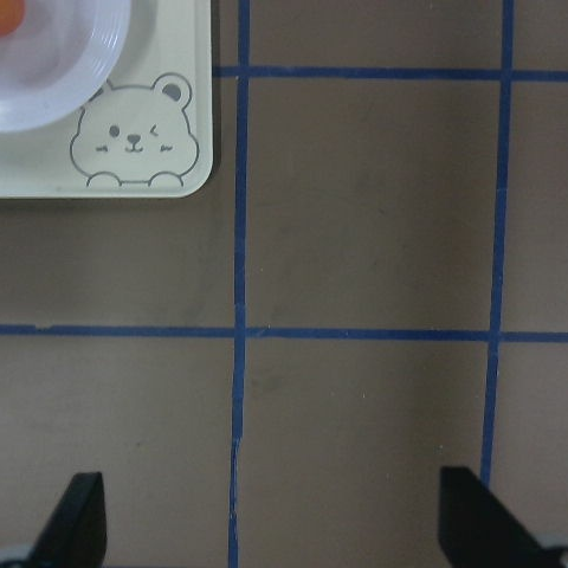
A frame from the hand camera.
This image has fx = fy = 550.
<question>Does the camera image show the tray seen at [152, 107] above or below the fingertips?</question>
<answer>In the camera image, the tray seen at [152, 107] is above the fingertips.</answer>
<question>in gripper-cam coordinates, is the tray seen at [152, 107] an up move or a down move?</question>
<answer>Aiming the end effector at the tray seen at [152, 107] requires, in the camera image, a move up.</answer>
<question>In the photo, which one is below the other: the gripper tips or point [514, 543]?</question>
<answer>Point [514, 543] appears below the gripper tips in the photo.</answer>
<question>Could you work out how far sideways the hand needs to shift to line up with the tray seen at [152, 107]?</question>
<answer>To line the gripper up with the tray seen at [152, 107], it needs to move 80mm to the left.</answer>
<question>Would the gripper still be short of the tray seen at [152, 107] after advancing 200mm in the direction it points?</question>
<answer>Yes</answer>
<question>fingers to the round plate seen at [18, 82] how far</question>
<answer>From the end effector fingertips to the round plate seen at [18, 82] it is 447mm.</answer>
